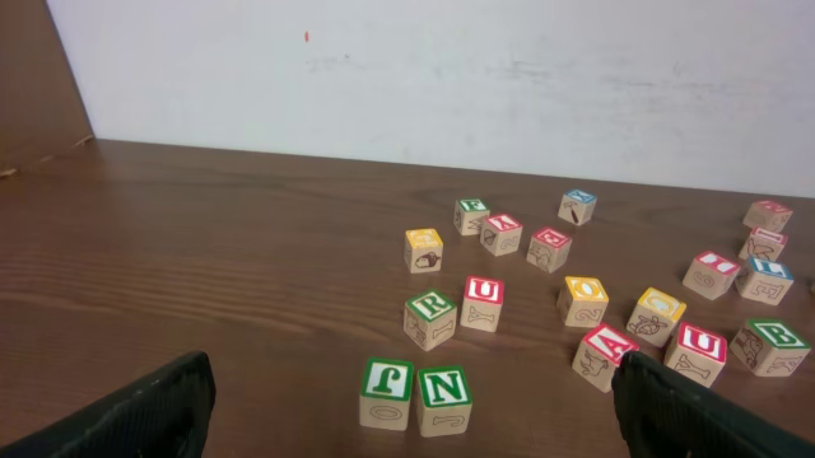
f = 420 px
Prompt: If the robot visits the block seen at column 768, row 347 first and then the red-faced cube seen at column 481, row 305, which way does it travel between them, right or left?
1: right
2: left
Response: 2: left

Prompt: If the block seen at column 768, row 347 had to be moved to sit on the centre marker, should it go right or left?
1: right
2: left
Response: 2: left

